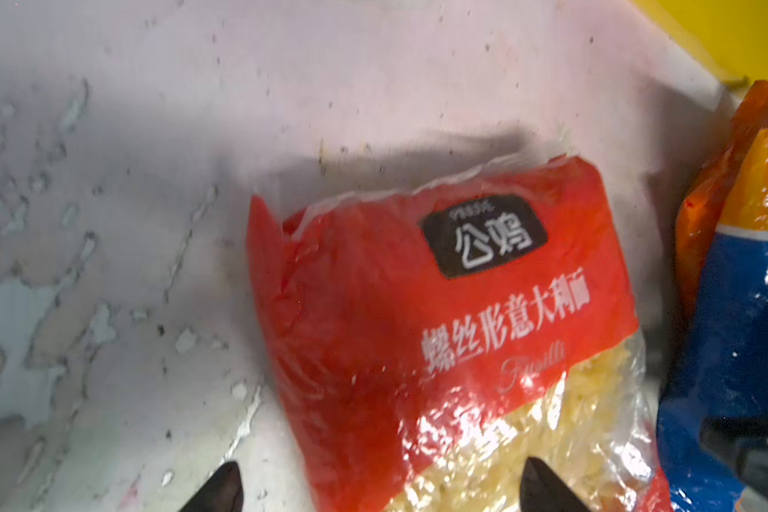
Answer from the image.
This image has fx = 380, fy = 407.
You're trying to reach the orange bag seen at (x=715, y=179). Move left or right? right
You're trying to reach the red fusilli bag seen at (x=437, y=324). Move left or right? right
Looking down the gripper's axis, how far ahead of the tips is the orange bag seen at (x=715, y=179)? 18.0 cm
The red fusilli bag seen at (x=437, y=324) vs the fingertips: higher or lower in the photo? higher
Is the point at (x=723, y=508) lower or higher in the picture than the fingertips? lower
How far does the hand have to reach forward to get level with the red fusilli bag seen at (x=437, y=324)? 4.0 cm
